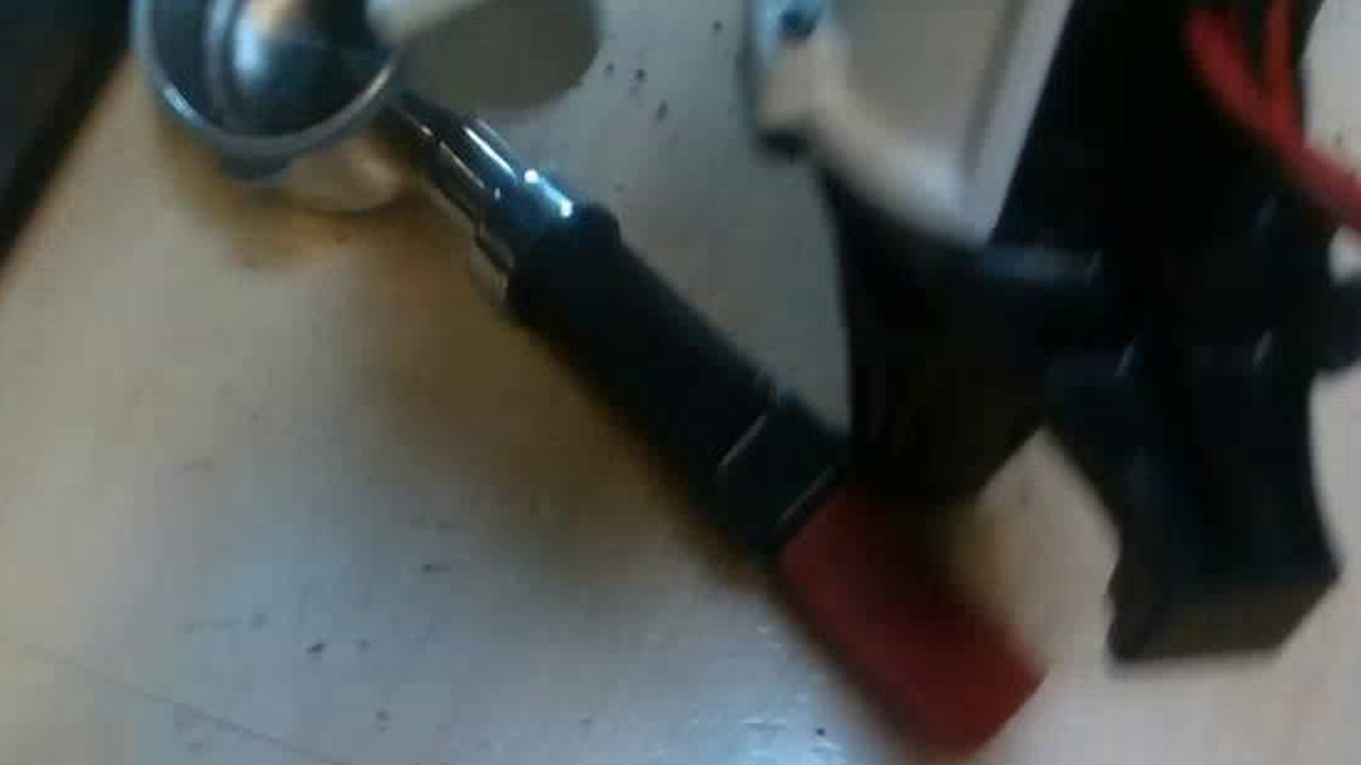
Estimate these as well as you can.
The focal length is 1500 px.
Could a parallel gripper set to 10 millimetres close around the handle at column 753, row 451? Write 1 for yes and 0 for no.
0
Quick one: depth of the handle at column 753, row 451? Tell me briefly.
262 millimetres or so.
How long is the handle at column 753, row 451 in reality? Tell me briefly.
About 71 millimetres, I think.
